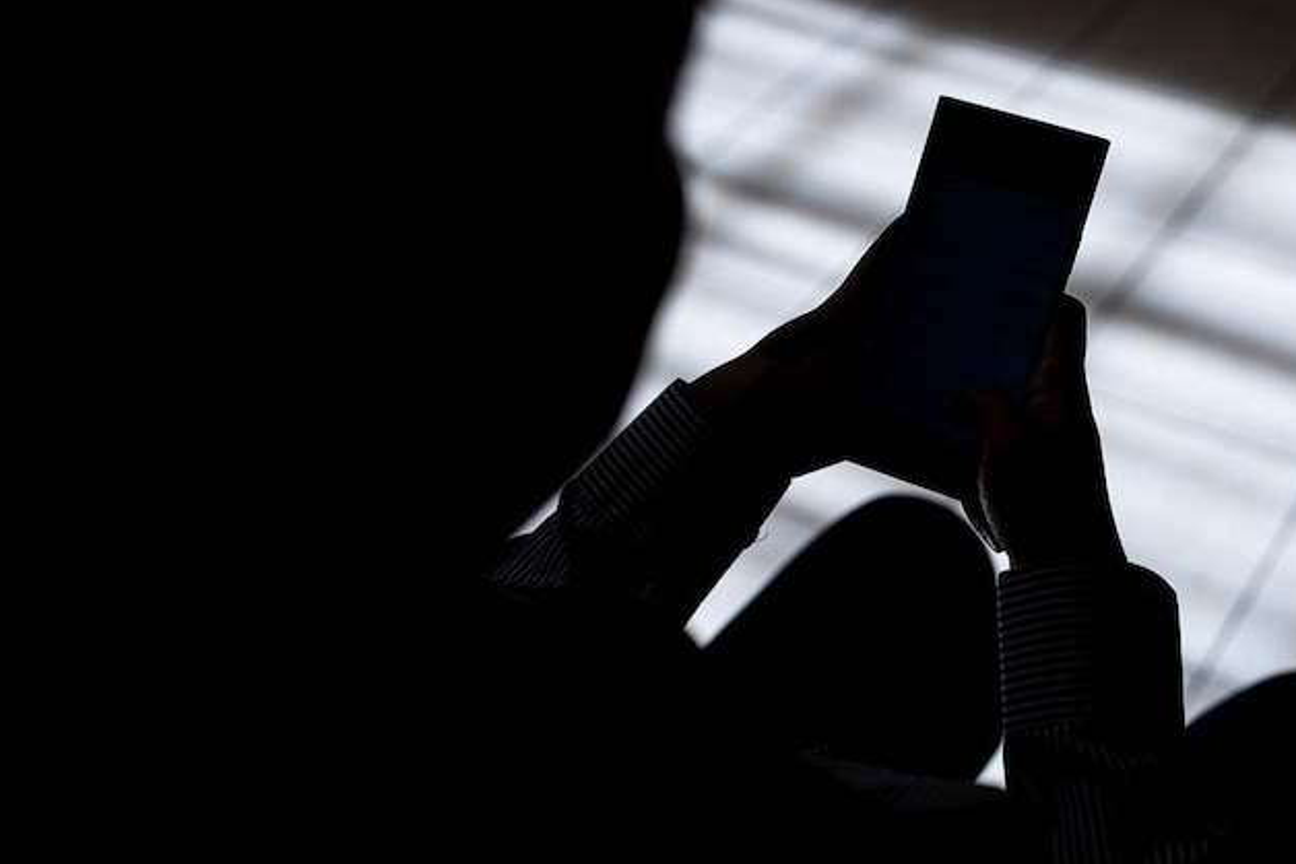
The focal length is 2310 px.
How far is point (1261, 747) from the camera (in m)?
1.45
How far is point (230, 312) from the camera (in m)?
0.90
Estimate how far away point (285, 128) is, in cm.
87.7
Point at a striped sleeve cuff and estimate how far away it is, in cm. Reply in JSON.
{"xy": [1088, 646], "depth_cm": 125.0}
